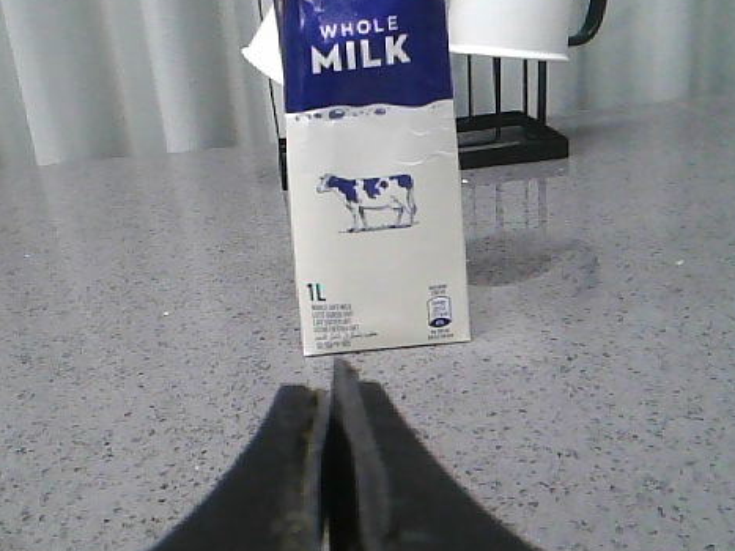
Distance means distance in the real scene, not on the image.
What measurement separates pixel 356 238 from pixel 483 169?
1.012ft

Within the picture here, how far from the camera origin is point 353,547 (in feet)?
0.289

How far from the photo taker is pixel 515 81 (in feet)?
2.502

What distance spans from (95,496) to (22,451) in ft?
0.158

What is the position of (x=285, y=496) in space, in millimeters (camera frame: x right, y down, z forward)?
(-9, 23, 82)

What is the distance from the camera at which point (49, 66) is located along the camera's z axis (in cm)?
72.9

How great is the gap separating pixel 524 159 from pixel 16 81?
1.617 ft

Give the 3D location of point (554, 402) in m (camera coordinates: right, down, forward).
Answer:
(0.070, 0.047, 0.295)

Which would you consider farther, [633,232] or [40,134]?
[40,134]

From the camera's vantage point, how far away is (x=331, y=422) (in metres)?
0.114

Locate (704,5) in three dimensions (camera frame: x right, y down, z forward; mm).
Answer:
(321, -258, 756)

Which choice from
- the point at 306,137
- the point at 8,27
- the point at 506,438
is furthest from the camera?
the point at 8,27

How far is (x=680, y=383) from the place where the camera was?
11.86 inches

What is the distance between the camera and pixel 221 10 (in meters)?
0.738

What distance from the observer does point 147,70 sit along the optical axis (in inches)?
29.34

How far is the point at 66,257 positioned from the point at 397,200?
278 millimetres

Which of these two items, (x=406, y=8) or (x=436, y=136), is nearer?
(x=406, y=8)

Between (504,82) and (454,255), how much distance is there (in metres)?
0.478

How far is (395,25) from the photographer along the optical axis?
0.923 ft

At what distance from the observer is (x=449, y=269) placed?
12.90 inches

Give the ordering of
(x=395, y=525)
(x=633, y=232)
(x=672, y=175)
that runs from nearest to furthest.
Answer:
(x=395, y=525) < (x=633, y=232) < (x=672, y=175)

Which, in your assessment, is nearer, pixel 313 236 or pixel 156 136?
pixel 313 236

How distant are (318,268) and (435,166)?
0.210 ft
